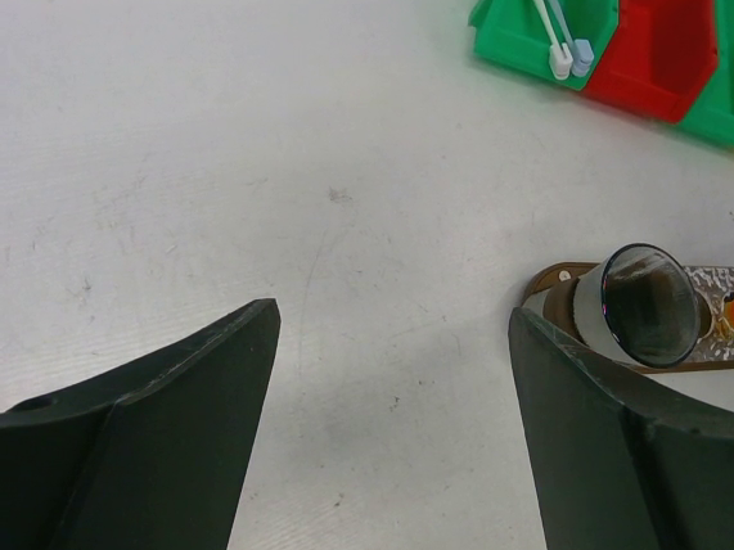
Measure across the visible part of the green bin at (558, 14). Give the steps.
True span: about 13.5 cm
Edge pixels: (472, 12), (617, 16)
Apparent span = sqrt((617 - 472)^2 + (16 - 12)^2) = 145 px
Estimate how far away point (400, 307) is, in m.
0.416
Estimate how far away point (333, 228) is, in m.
0.414
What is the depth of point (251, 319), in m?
0.127
